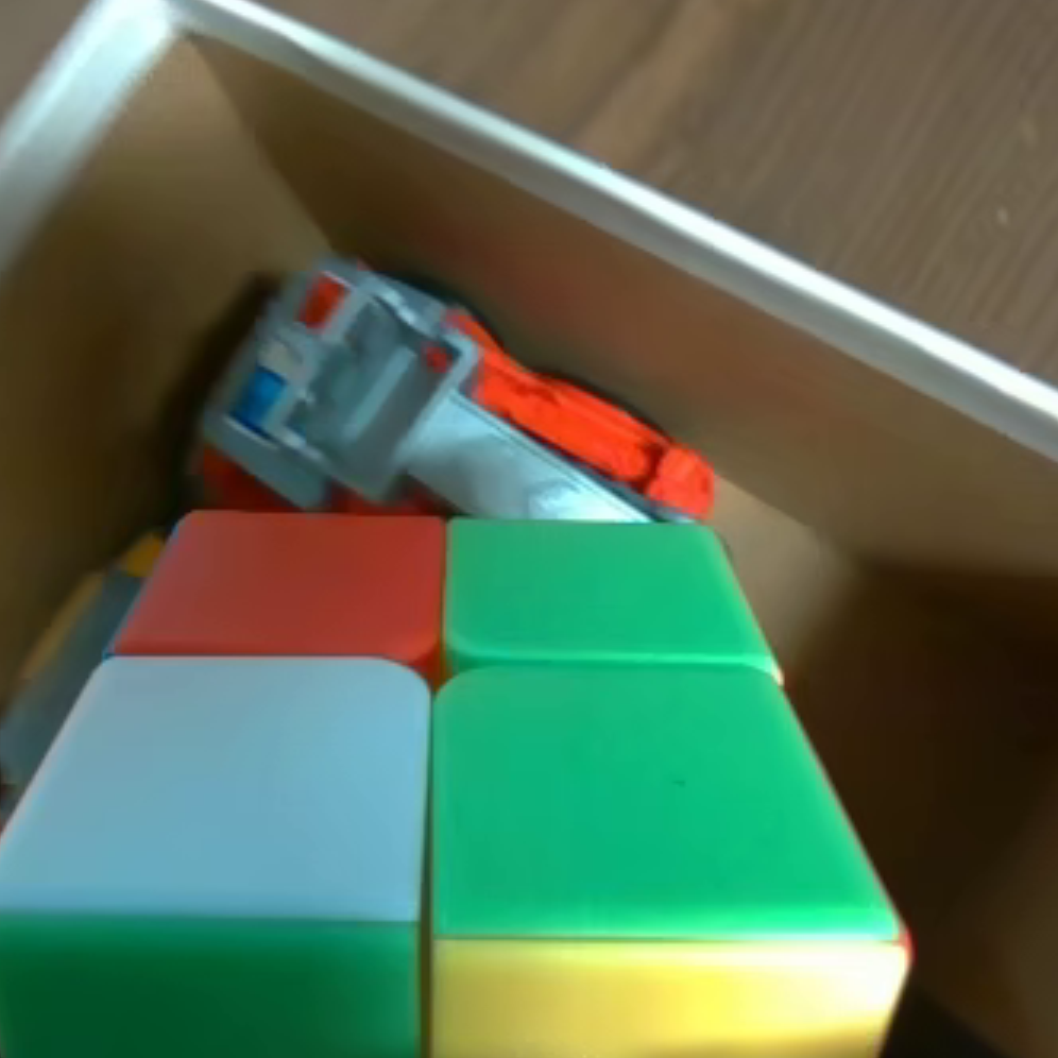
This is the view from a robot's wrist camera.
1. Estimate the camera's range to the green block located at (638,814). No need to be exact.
6cm
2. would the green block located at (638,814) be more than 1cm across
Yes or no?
yes
